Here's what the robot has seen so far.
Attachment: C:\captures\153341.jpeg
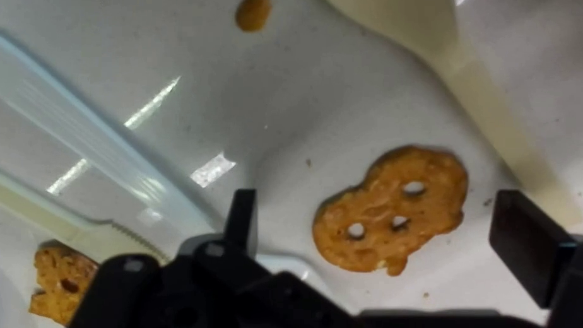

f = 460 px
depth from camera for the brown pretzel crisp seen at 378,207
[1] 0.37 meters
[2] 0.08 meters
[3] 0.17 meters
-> 3
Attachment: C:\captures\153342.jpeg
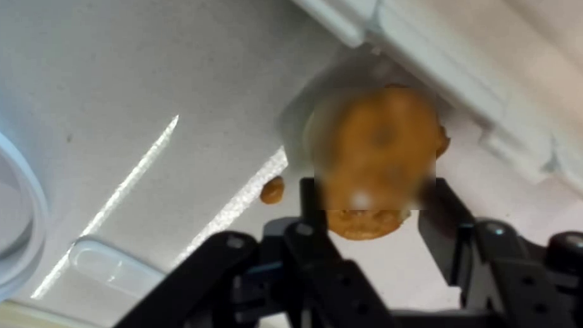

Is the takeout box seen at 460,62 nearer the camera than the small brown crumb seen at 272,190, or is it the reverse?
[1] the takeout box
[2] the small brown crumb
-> 1
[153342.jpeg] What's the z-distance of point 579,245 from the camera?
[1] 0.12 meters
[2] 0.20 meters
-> 1
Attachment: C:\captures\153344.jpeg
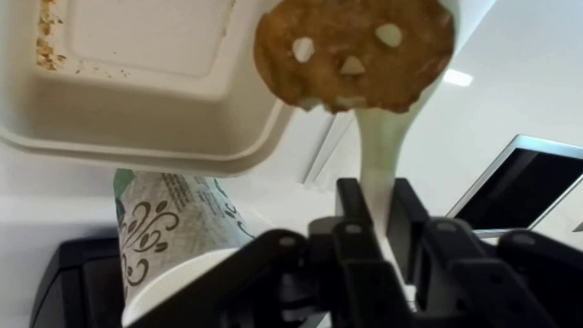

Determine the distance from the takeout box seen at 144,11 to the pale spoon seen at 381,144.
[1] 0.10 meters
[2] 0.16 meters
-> 2
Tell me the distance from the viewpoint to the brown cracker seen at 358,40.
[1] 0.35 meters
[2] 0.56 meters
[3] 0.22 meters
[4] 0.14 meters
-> 4
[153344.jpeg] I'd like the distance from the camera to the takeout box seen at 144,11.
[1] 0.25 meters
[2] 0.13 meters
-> 1
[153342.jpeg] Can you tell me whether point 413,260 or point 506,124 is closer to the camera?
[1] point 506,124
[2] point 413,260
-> 1
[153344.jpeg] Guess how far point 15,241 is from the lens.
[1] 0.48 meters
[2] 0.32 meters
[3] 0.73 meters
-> 2
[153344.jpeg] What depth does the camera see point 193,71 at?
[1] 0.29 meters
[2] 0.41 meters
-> 1
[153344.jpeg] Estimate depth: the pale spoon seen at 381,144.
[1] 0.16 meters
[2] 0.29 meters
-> 1
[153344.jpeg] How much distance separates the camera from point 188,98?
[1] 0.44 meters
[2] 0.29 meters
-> 2
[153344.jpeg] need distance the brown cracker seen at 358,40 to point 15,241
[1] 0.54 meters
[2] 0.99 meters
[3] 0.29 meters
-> 3
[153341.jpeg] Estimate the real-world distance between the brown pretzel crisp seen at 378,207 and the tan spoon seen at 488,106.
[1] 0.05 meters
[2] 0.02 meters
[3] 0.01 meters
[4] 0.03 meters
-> 1
